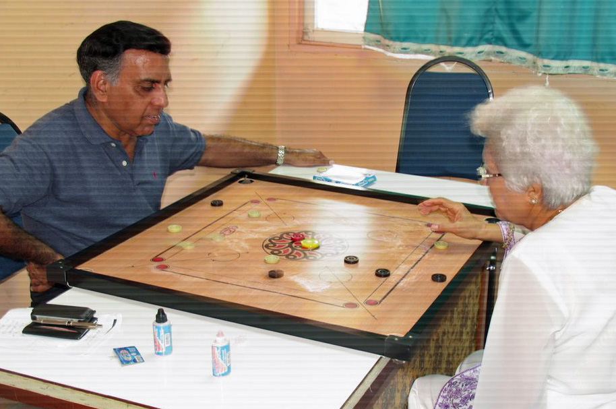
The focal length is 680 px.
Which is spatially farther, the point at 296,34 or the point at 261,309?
the point at 296,34

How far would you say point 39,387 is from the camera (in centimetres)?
144

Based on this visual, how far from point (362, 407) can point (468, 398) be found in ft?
1.41

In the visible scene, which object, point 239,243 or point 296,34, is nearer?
point 239,243

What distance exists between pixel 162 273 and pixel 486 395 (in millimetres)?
908

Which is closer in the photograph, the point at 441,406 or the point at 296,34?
the point at 441,406

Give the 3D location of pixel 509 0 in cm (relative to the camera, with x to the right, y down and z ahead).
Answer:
(101, -103, 340)

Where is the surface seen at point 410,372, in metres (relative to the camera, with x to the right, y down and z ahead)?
(0.26, 0.44, 1.75)

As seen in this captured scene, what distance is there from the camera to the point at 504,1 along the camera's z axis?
3426 mm

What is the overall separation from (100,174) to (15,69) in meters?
0.74

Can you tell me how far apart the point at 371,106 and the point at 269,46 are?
77 cm

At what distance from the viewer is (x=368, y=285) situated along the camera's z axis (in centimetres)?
179

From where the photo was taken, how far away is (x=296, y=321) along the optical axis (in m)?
1.59

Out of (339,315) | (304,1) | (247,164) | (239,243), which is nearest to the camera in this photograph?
(339,315)

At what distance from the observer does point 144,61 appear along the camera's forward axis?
2.26m

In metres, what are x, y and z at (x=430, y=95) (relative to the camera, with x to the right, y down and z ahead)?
(0.56, -0.50, 3.09)

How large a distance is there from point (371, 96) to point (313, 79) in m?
0.40

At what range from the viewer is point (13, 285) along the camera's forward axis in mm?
2855

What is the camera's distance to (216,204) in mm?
2352

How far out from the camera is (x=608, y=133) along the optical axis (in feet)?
11.2

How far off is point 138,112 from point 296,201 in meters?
0.62

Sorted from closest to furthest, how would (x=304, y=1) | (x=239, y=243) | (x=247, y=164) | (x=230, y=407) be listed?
(x=230, y=407) < (x=239, y=243) < (x=247, y=164) < (x=304, y=1)

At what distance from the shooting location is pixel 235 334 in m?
1.62
